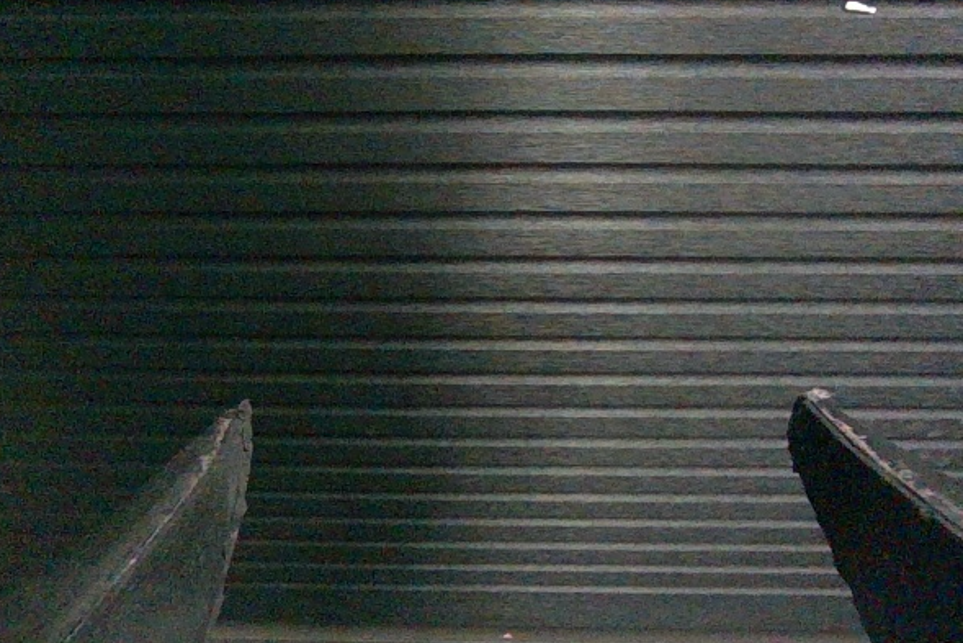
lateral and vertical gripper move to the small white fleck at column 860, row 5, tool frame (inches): 5.6 to the right and 1.4 up
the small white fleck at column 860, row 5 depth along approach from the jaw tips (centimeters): 19.0
